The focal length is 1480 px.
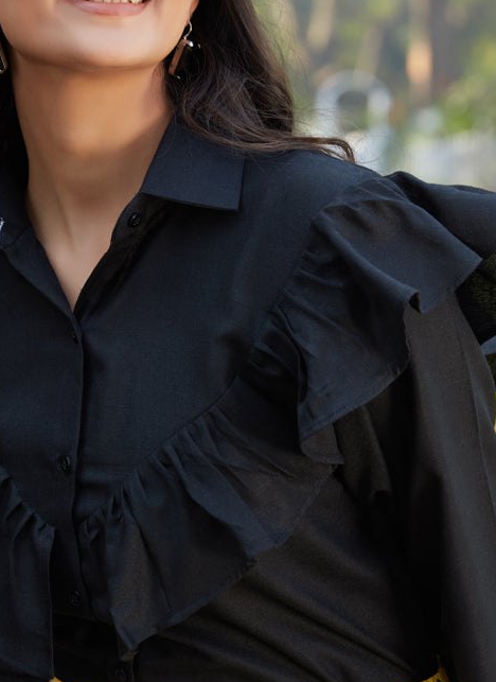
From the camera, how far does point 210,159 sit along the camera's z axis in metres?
1.43

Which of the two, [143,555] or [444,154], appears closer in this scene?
[143,555]

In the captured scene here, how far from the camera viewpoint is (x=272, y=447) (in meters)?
1.33

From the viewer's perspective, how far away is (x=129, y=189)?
59.0 inches

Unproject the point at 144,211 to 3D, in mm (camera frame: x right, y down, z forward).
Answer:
(-99, -123, 1410)

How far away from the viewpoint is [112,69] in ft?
4.65

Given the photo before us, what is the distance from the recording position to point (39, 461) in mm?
1409

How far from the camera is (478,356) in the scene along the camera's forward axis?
1.39 m

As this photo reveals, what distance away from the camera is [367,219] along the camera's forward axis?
134 cm

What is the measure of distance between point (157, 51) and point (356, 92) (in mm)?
20886

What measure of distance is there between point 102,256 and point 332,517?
1.12 feet

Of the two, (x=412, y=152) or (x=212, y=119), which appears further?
(x=412, y=152)

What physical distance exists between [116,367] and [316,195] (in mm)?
244

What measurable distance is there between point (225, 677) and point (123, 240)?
42 centimetres

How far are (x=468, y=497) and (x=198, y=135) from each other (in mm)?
441

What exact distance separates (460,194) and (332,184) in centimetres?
13

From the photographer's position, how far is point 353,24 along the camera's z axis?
32200 mm

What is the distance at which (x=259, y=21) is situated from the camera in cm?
164

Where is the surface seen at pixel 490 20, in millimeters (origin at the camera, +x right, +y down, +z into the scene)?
(5442, -7197, 33416)

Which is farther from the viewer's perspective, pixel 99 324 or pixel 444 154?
pixel 444 154

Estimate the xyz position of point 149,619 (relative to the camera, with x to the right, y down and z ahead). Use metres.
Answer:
(-0.09, 0.25, 1.31)
